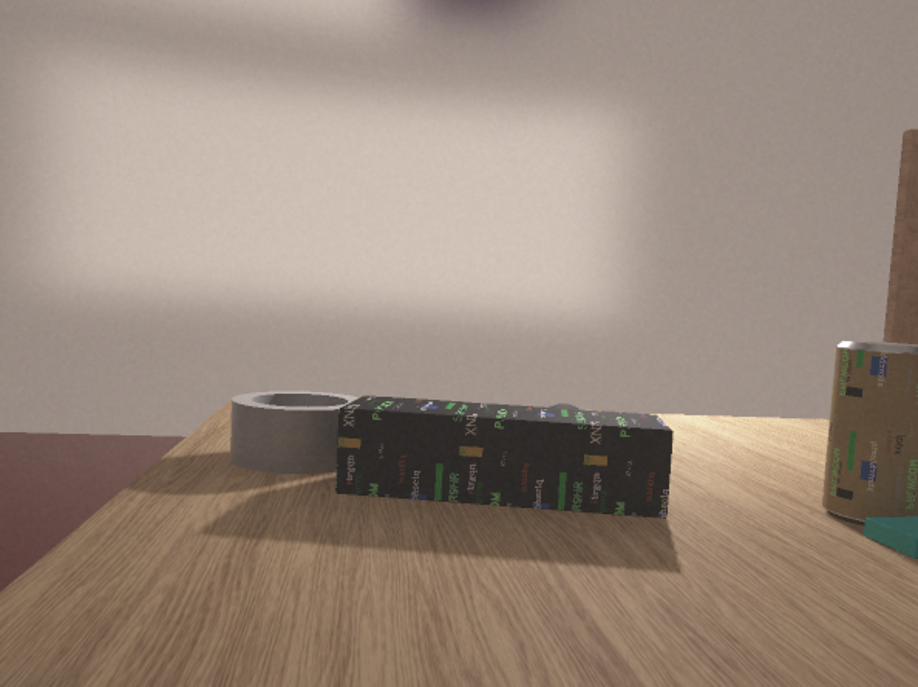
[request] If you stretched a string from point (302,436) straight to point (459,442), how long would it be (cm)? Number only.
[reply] 13.1
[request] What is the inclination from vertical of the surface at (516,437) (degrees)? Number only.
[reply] 0
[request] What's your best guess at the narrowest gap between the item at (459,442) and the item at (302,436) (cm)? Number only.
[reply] 1.0
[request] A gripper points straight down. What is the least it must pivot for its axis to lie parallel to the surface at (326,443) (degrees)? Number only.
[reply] 0
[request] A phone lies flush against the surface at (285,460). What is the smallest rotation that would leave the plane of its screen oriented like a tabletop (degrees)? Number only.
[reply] 90
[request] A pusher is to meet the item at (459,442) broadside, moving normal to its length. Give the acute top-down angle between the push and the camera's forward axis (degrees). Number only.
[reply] 6
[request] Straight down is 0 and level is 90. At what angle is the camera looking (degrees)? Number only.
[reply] 87
